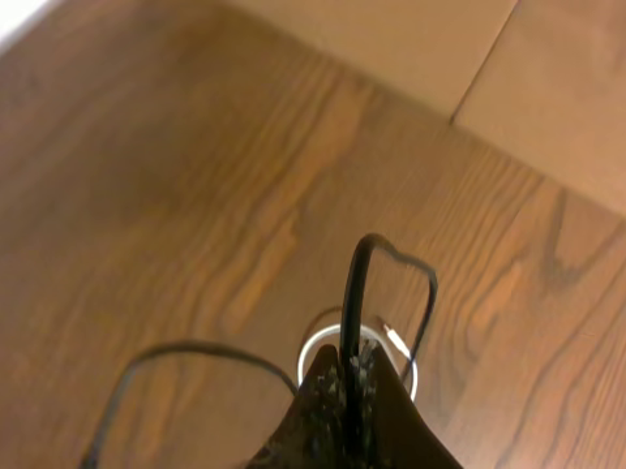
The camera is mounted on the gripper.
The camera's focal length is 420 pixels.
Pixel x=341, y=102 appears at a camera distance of 16.1 inches.
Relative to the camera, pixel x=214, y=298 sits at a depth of 13.8 inches.
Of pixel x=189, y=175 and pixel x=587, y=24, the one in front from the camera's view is pixel x=587, y=24.
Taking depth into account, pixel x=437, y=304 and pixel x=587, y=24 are 8.7 inches apart.
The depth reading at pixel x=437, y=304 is 13.7 inches.
